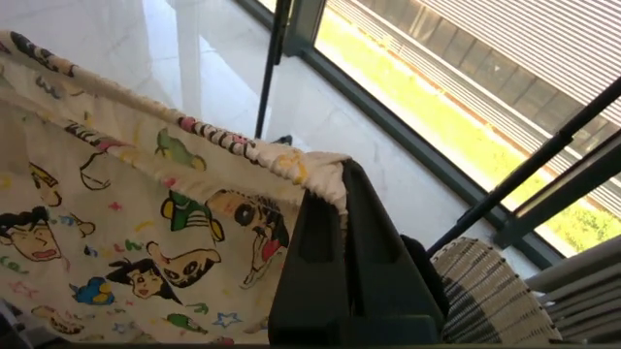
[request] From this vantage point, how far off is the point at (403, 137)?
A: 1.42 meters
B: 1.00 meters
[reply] A
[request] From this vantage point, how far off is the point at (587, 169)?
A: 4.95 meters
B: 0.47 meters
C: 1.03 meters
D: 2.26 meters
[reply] C
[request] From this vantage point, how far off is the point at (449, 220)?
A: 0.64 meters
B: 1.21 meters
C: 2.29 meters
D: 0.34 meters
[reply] B
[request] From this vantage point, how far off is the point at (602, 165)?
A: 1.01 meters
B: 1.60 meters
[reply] A
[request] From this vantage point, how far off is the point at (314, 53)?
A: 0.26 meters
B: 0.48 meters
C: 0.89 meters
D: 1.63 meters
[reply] D
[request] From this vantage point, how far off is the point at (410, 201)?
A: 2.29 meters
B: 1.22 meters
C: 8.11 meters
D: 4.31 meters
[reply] B
